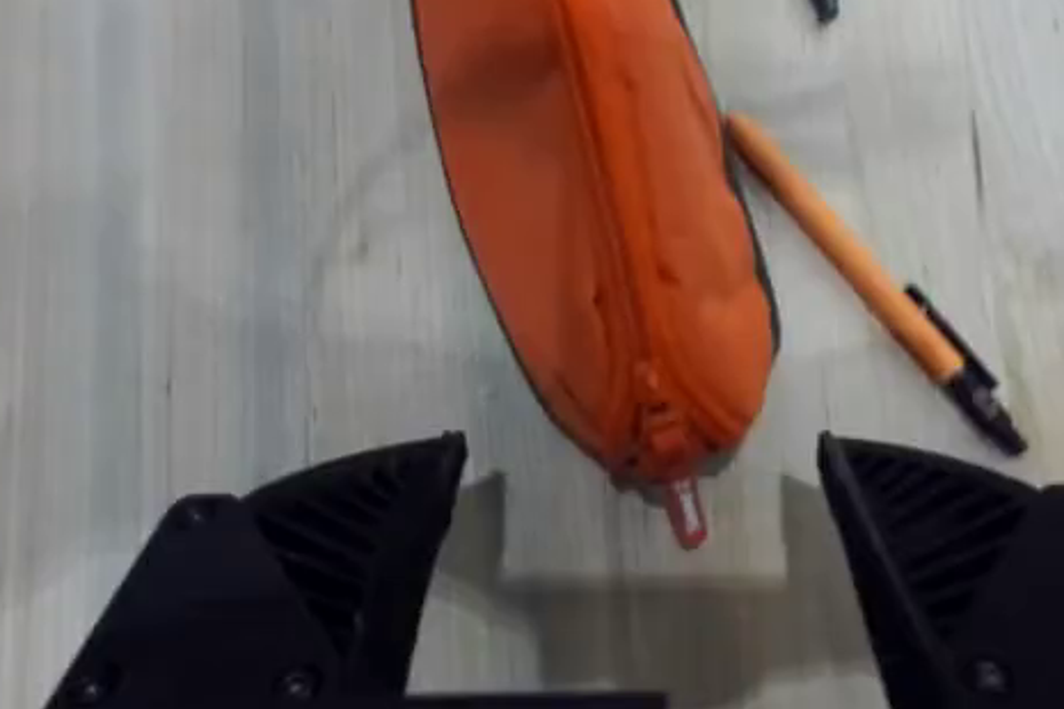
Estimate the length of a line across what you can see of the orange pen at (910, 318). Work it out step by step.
Actual size ≈ 14.6 cm
Edges: (733, 114), (1024, 449)
Apparent size = √((1024 − 733)² + (449 − 114)²) = 444 px
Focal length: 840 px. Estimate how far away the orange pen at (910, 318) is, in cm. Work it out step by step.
Distance = focal length × actual size ÷ apparent size = 840 × 14.6 ÷ 444 = 27.6 cm
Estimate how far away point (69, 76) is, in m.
0.281
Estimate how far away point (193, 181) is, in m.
0.278
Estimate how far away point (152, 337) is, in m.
0.271
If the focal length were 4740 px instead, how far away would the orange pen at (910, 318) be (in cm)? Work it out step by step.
Distance = focal length × actual size ÷ apparent size = 4740 × 14.6 ÷ 444 = 155.9 cm
